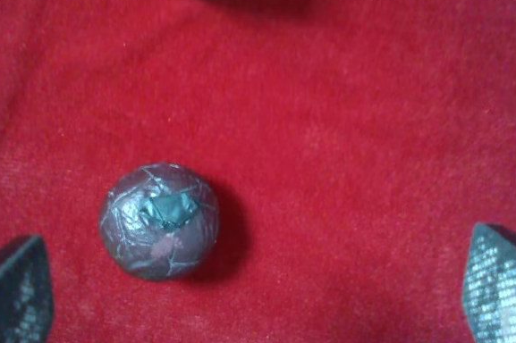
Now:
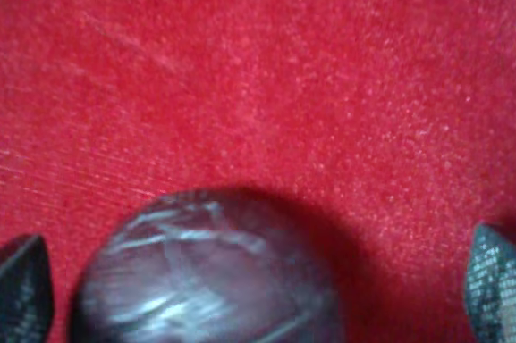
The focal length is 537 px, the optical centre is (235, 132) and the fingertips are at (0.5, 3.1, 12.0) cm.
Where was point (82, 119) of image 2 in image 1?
[108, 152]
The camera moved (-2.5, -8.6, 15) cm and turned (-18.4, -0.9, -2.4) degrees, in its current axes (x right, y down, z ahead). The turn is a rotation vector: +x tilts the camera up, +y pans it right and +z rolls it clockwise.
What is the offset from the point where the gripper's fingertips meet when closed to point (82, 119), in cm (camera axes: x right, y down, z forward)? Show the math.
In image 1: (108, 152)
Lens distortion: small
Corrected for the turn = (108, 152) rotated by (18.4, 0.9, 2.4) degrees = (115, -30)
Parallax in y = -30 - 119 = -149 px
Pixels from centre = -30 - 132 = -162 px
Depth = (focal length * move down - pixels from centre * move ahead) / parallax = (537 * (-8.6) - (-162) * 15) / (-149) = (-4618.2 - (-2430)) / (-149) = -2188.2 / (-149) = 14.7 cm
Right of the camera = (x - centre x) * depth / focal length = (82 - 235) * 14.7 / 537 = -4.2 cm
Down from the camera = (y - centre y) * depth / focal length = (119 - 132) * 14.7 / 537 = -0.4 cm
From the fingertips = (right, down, depth) - fingertips = (-4.2, -0.4, 14.7) - (0.5, 3.1, 12.0) = (-4.7, -3.5, 2.7) cm
Would closing now pinch that exact spot? no
